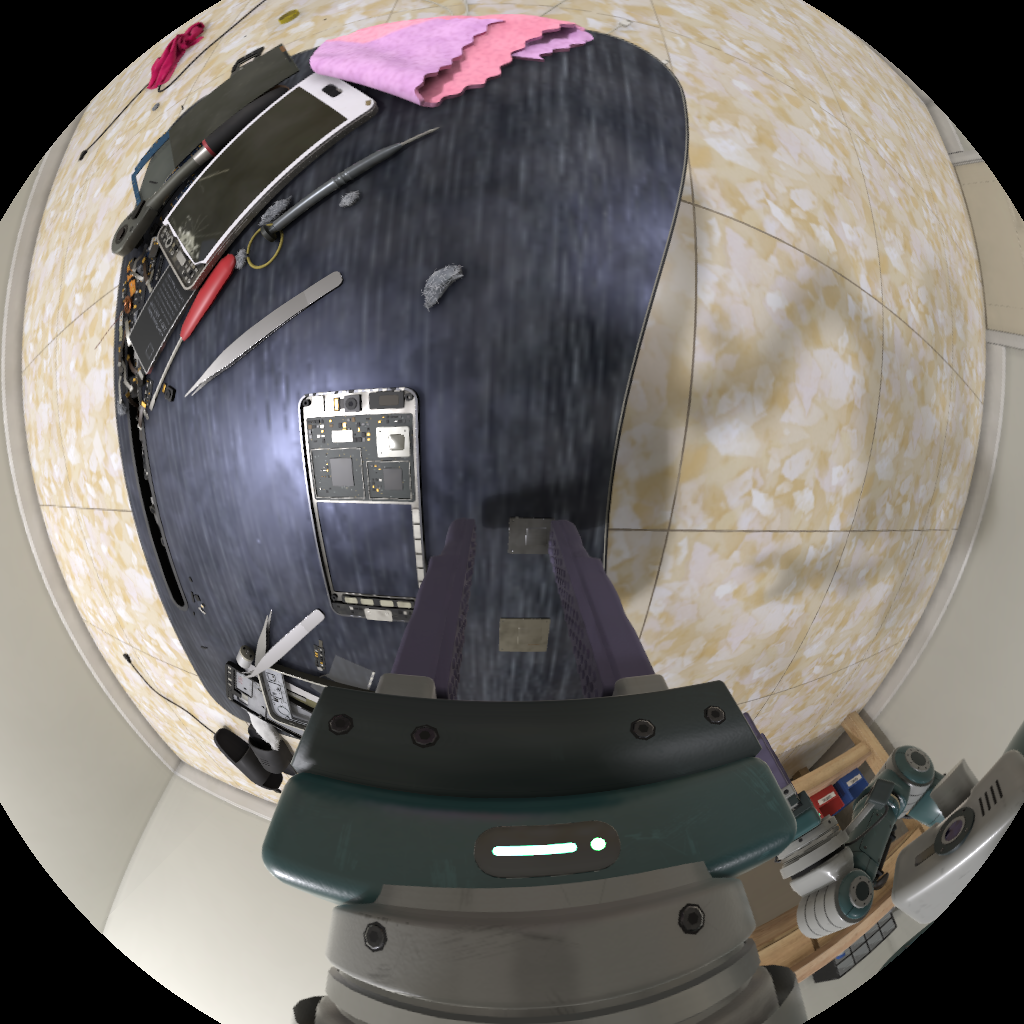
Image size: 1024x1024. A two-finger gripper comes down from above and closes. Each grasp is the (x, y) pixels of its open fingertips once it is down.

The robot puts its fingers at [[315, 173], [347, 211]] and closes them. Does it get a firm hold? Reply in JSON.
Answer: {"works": true}

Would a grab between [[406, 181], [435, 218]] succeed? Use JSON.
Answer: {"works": false, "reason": "misses"}

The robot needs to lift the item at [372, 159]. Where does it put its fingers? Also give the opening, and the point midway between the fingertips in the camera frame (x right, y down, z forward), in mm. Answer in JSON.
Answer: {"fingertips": [[337, 166], [357, 195]], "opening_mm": 29, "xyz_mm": [-86, -173, 112]}

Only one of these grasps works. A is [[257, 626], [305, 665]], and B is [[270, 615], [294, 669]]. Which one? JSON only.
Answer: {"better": "A", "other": "blocked"}

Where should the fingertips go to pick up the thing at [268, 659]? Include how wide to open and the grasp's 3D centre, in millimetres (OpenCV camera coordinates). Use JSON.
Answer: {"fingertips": [[270, 627], [301, 656]], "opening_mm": 32, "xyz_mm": [-168, 96, 214]}

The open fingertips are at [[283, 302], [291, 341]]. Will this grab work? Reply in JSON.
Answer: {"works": false, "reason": "slips"}

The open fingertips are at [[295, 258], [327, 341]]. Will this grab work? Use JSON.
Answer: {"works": false, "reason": "misses"}

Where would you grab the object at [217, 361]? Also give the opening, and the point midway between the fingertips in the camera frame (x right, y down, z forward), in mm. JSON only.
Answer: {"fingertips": [[229, 328], [245, 375]], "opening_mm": 32, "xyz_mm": [-154, -90, 143]}

